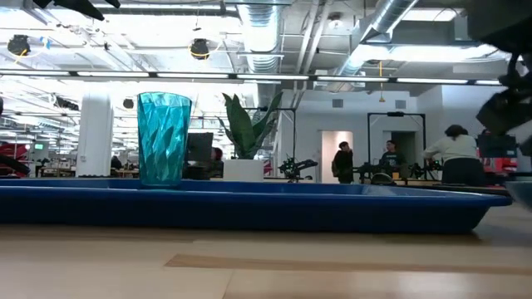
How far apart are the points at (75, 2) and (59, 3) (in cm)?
2.6
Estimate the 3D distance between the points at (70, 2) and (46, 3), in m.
0.044
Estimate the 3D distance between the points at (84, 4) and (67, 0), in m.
0.028
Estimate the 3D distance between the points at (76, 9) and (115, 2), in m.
0.077
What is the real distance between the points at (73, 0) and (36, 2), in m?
0.065
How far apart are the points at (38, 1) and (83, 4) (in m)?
0.072
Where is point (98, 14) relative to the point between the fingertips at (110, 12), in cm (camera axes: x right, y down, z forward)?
-2.7, 0.0, 0.6
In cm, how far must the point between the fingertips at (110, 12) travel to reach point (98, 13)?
2.8
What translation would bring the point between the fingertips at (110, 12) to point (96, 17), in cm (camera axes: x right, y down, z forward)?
-2.8, 0.7, 0.2
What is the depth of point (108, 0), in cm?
50.4
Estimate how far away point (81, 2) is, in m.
0.526
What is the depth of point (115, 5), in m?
0.518
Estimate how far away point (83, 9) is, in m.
0.525
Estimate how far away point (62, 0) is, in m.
0.499
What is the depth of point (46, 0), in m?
0.501
